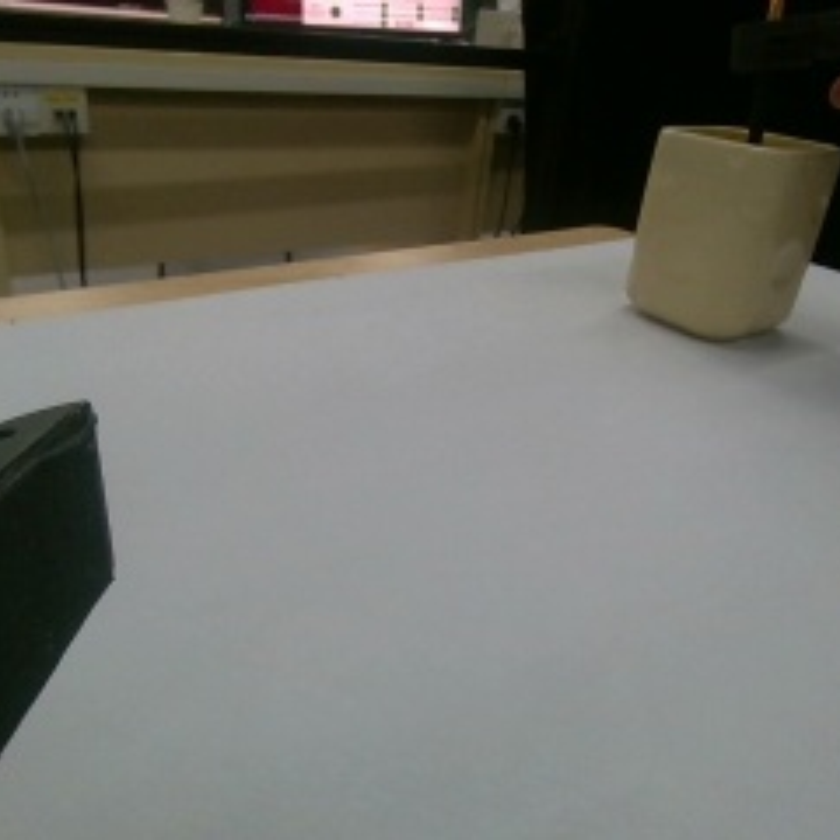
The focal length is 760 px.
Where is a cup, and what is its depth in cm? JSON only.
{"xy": [733, 204], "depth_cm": 41.2}
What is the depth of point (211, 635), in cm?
21.3
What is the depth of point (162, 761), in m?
0.176
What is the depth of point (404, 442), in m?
0.315
